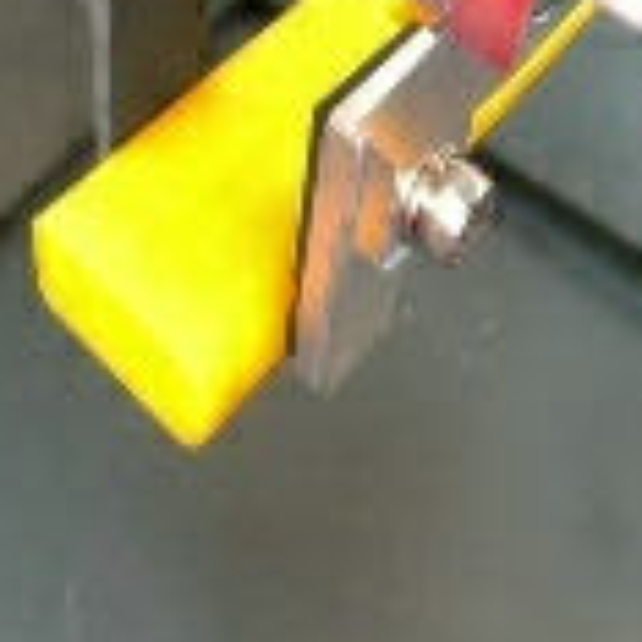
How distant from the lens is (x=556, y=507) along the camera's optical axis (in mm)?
243

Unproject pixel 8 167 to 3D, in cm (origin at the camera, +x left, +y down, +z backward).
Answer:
(10.0, -3.7, -26.6)

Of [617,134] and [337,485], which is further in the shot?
[617,134]

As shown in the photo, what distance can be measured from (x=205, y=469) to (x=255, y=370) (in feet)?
0.334

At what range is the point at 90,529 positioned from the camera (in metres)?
0.223

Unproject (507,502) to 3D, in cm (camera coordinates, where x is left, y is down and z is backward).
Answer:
(-5.0, 3.7, -24.3)

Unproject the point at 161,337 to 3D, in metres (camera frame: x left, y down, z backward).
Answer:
(0.025, 0.002, -0.131)

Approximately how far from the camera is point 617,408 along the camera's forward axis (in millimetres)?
262

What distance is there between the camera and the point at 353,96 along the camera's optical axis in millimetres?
120

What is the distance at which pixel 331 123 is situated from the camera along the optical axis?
11.7cm

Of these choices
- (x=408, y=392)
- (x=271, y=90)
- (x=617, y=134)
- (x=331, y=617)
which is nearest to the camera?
(x=271, y=90)

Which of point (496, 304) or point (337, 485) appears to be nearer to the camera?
point (337, 485)

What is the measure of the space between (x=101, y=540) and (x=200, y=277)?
0.105 meters

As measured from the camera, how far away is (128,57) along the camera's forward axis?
148 millimetres

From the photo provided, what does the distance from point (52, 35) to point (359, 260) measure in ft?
0.606

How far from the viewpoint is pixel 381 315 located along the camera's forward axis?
0.146m

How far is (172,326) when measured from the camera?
0.132 m

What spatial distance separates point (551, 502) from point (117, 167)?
0.148m

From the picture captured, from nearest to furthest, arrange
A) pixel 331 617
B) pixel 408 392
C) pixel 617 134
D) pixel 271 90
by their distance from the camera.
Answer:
pixel 271 90
pixel 331 617
pixel 408 392
pixel 617 134

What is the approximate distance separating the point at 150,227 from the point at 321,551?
0.107m

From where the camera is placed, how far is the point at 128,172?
14.8cm

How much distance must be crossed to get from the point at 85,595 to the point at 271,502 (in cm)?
5.4

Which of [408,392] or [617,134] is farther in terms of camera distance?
[617,134]
